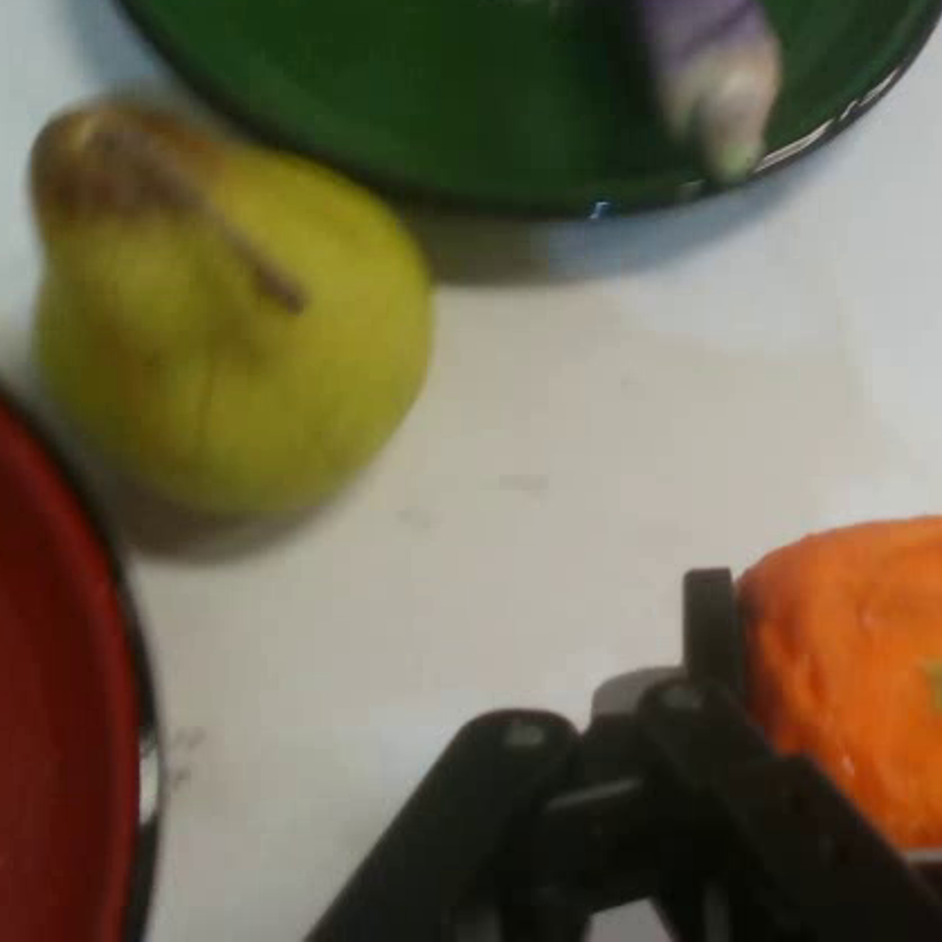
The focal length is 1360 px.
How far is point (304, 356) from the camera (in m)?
0.25
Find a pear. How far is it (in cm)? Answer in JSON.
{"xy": [216, 327], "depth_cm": 24.4}
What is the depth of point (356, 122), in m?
0.33
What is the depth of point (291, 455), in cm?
26.3
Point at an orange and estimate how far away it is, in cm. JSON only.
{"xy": [927, 677], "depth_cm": 15.9}
